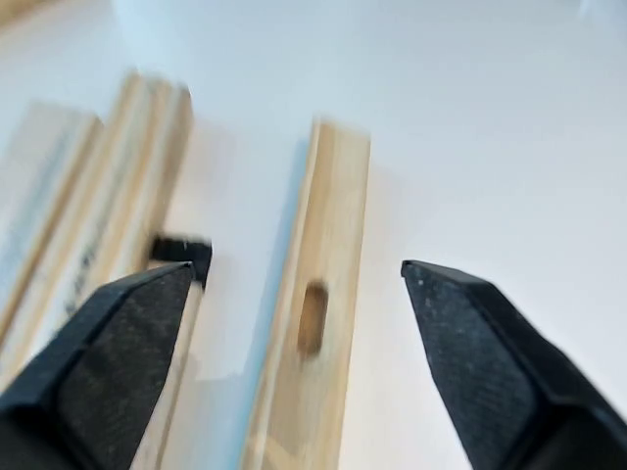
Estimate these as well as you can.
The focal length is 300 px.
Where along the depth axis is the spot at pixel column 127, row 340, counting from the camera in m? 0.066
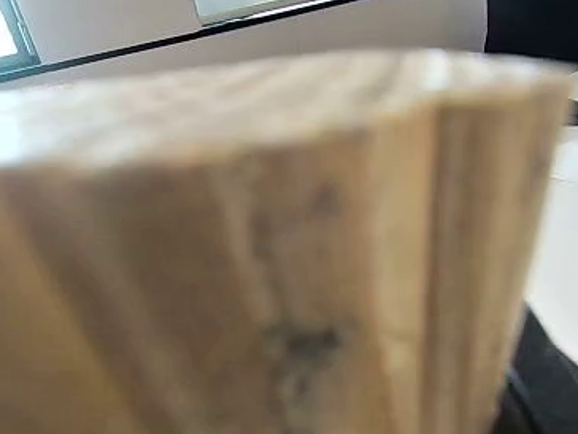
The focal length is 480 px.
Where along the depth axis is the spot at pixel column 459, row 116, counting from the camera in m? 0.052
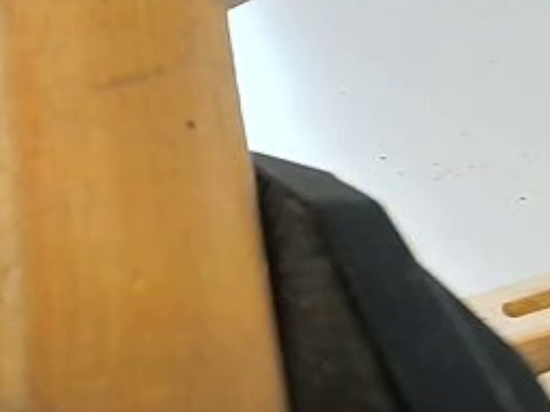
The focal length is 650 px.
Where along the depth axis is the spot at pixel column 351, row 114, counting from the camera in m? 0.532
